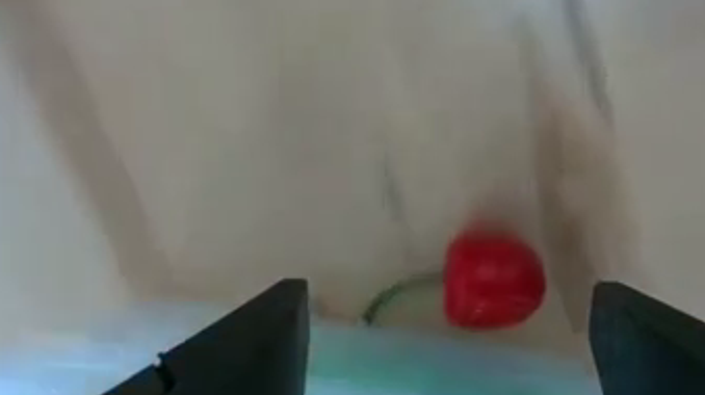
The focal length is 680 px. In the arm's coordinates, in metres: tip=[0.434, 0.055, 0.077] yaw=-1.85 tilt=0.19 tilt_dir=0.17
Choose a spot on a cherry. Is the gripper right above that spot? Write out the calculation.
Cherry: pixel (493, 279)
Where the gripper would land: (452, 187)
Offset right in the image ≈ 0.013 m
Offset up in the image ≈ -0.026 m
Image right, in the arm's axes = (cos(yaw), sin(yaw)) = (cos(-1.85), sin(-1.85)) = (-0.276, -0.961)
Image up, in the arm's axes = (-sin(yaw), cos(yaw)) = (0.961, -0.276)
Move = offset right × image right + offset up × image up = 0.013 × (-0.276, -0.961) + (-0.026) × (0.961, -0.276) = (-0.029, -0.005) m
New position = tip + move = (0.434, 0.055) + (-0.029, -0.005) = (0.405, 0.050) m
Length of the move = √((-0.029)² + (-0.005)²) = 0.029 m
Lined up (within 0.02 m)? 0.029 ≥ 0.02, so no
